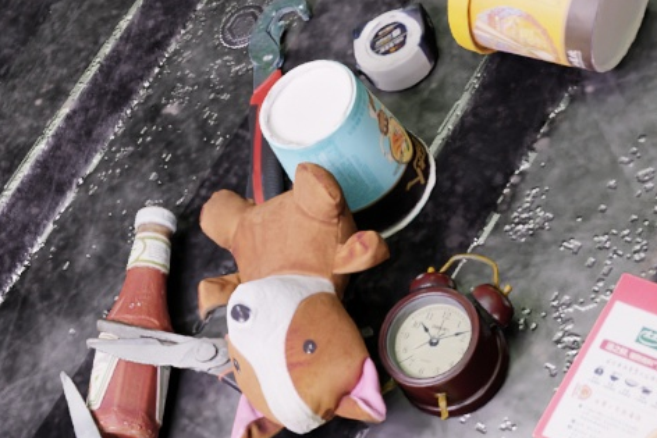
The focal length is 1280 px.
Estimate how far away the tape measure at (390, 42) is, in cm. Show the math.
Endpoints: (395, 9), (395, 92)
True size ~ 6.9 cm
Apparent size = 92 - 9 = 83 px
Depth = focal length * true size / apparent size = 1280 * 6.9 / 83 = 106.4 cm
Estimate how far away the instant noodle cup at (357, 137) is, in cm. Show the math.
Endpoints: (277, 78), (412, 221)
True size ~ 15.0 cm
Apparent size = sqrt((412 - 277)**2 + (221 - 78)**2) = 197 px
Depth = focal length * true size / apparent size = 1280 * 15.0 / 197 = 97.5 cm
